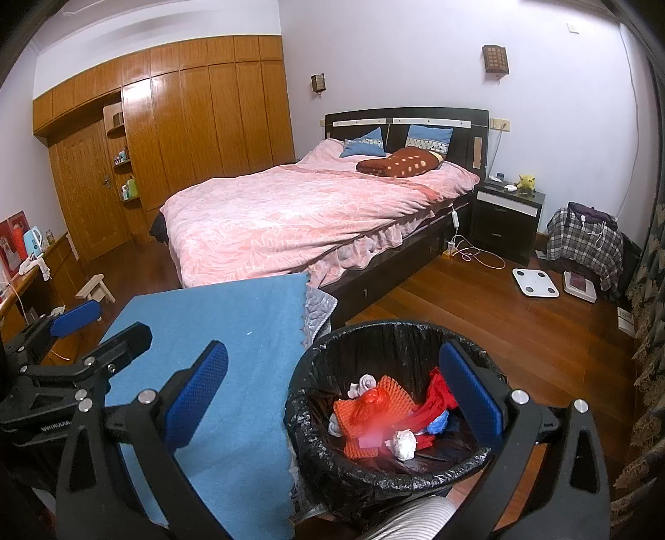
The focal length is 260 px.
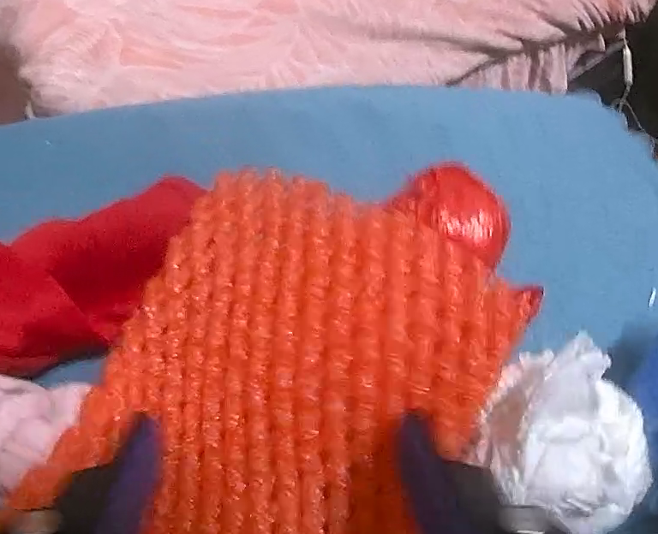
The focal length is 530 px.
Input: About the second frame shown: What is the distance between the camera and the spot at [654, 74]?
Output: 143.0 cm or so.
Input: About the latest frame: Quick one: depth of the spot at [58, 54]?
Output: The depth is 37.4 cm.
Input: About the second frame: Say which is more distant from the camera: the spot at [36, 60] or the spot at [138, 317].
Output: The spot at [36, 60] is the more distant one.
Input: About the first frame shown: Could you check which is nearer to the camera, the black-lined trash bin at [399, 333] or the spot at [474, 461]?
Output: The spot at [474, 461] is the nearer one.
